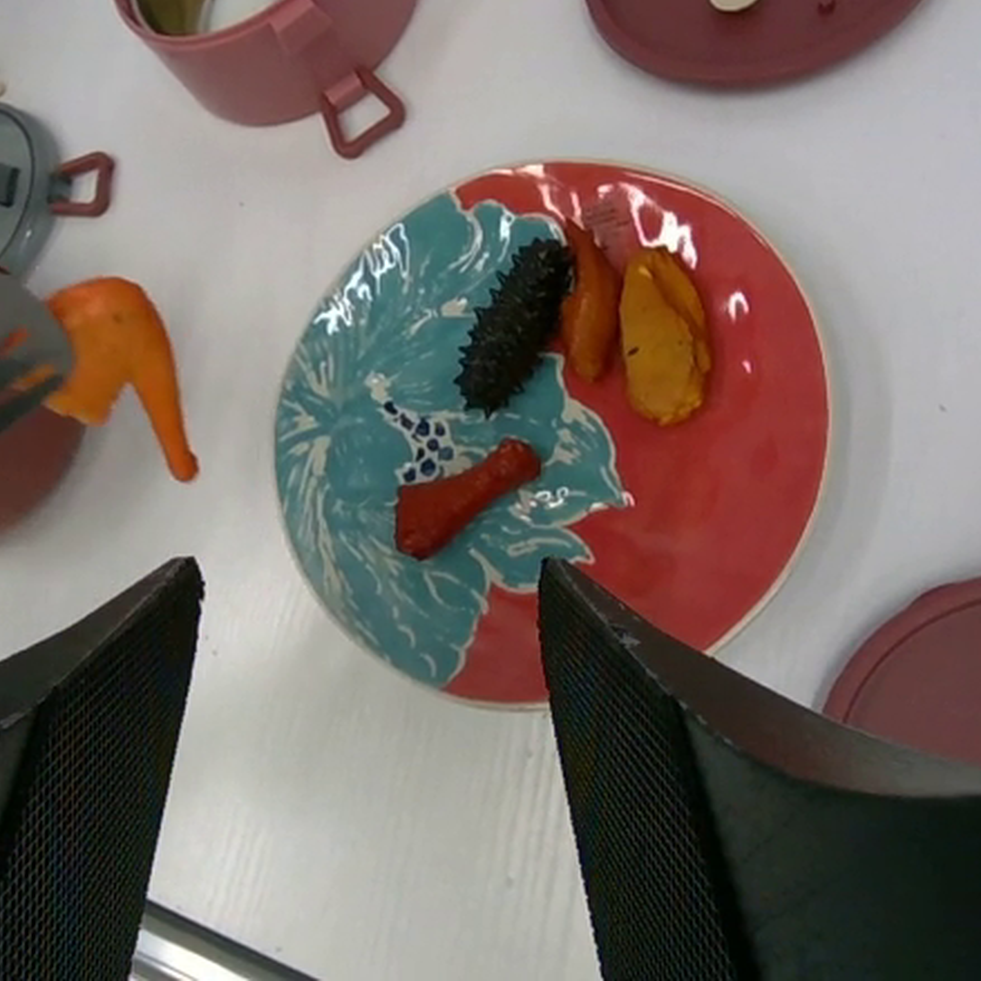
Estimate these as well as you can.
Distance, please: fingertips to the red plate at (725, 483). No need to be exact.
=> 20 centimeters
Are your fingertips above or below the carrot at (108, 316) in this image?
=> below
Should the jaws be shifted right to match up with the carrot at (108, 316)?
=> no
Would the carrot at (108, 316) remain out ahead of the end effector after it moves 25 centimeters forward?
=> no
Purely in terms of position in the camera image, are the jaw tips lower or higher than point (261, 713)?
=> higher
